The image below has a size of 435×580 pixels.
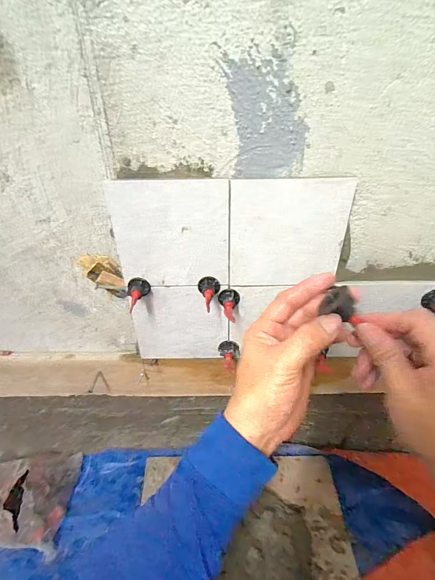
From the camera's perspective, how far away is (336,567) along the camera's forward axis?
57.9cm

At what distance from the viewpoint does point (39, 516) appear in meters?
0.638

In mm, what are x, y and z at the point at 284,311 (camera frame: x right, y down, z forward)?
(63, 20, 287)

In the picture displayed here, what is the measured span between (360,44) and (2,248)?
0.493 meters

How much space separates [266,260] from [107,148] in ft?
0.784

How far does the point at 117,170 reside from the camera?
37.5cm

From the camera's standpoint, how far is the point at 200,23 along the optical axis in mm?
295

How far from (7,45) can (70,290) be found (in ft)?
0.971

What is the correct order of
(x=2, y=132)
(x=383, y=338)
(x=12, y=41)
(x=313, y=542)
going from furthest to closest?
(x=313, y=542), (x=2, y=132), (x=12, y=41), (x=383, y=338)

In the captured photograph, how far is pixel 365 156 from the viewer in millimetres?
365

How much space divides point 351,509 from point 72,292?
2.368ft

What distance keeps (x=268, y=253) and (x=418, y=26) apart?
267mm

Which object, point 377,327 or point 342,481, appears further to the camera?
point 342,481

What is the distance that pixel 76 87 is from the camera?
327 millimetres

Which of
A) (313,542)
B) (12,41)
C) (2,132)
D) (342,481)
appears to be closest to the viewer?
(12,41)

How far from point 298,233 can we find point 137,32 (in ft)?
0.894

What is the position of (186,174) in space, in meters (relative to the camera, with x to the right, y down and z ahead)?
(-0.038, -0.141, 0.377)

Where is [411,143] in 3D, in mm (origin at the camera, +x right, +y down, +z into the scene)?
(224, -169, 357)

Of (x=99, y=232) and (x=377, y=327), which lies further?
(x=99, y=232)

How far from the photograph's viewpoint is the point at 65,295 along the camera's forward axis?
0.478m

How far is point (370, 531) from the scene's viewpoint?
63.9 centimetres

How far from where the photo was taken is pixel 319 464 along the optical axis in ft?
2.372

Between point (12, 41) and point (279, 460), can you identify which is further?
point (279, 460)
